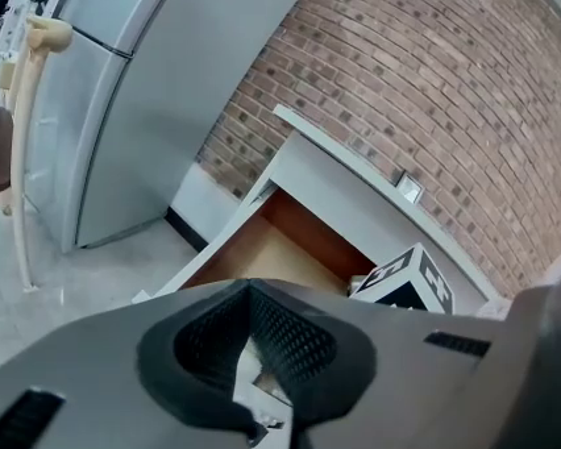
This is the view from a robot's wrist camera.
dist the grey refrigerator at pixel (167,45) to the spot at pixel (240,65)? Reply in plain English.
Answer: They're about 35.1 centimetres apart.
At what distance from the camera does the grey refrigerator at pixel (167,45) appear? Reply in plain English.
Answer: About 29.0 centimetres from the camera.
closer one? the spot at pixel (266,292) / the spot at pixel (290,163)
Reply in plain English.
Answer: That's the spot at pixel (266,292).
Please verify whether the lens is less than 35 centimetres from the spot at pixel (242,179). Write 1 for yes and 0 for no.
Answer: 0
